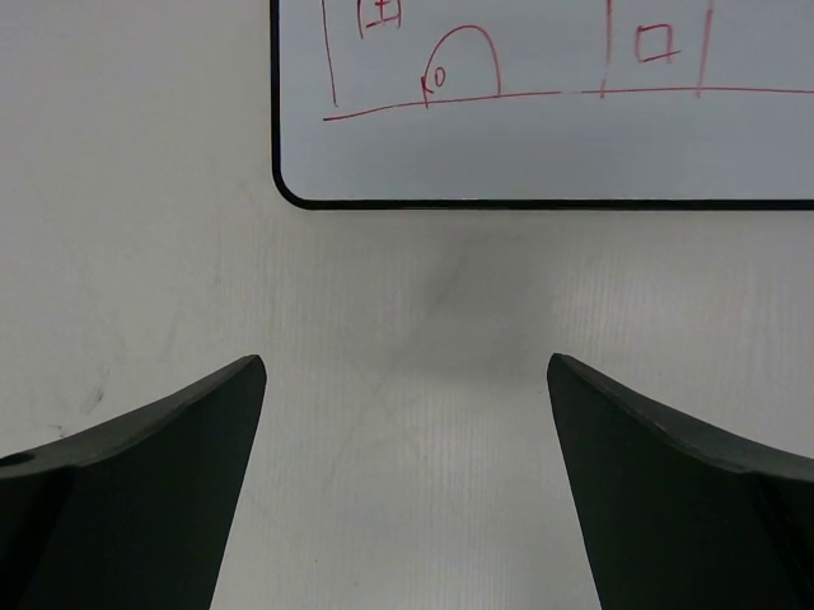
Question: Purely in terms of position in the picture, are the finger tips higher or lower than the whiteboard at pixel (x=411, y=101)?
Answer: Lower.

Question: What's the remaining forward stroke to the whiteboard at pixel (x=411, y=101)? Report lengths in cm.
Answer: 20.3 centimeters forward.

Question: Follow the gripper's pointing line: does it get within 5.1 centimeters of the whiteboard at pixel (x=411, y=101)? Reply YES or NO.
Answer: YES.

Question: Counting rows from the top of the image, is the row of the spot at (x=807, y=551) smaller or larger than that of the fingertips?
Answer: Larger.

